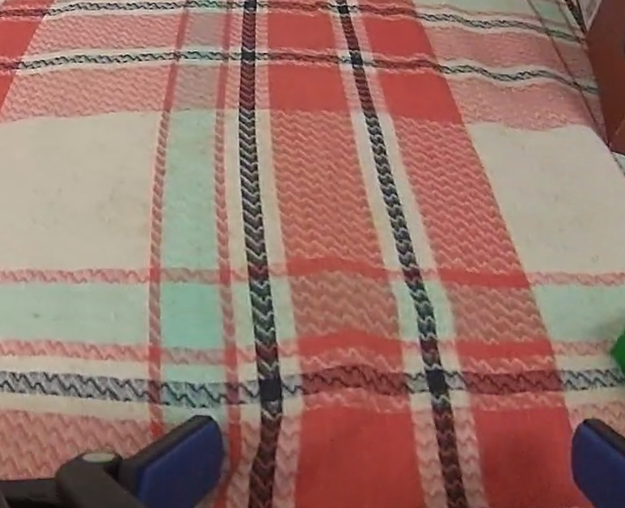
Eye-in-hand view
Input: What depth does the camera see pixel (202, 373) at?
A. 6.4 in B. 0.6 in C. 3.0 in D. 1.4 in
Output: A.
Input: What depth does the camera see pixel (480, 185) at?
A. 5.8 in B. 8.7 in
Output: B.
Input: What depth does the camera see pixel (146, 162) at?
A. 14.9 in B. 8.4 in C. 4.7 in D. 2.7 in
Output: B.
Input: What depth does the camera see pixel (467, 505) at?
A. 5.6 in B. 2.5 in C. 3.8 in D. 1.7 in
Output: A.
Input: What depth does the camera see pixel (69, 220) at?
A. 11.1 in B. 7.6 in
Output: B.
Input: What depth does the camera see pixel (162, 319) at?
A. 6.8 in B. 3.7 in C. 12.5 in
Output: A.
